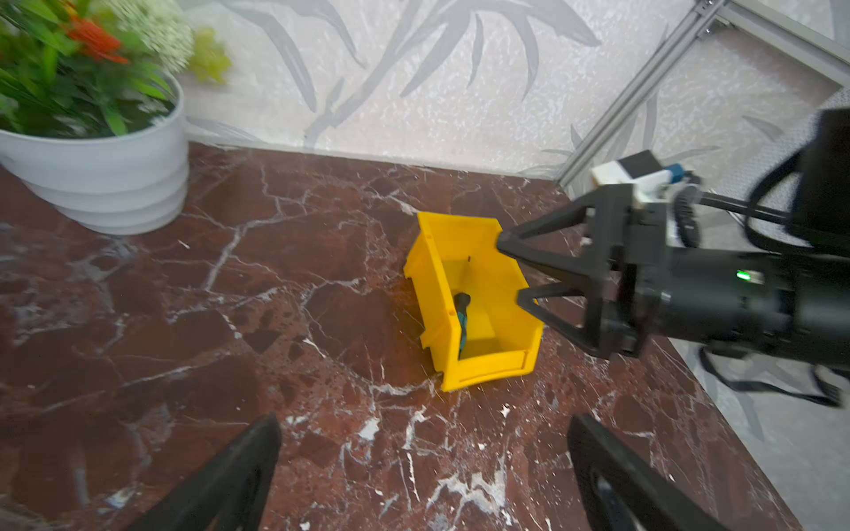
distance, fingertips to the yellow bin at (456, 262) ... 34.2 cm
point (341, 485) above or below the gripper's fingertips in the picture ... below
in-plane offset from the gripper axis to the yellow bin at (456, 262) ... right by 4.8 cm; down by 10.5 cm
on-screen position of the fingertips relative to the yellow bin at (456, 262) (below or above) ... below
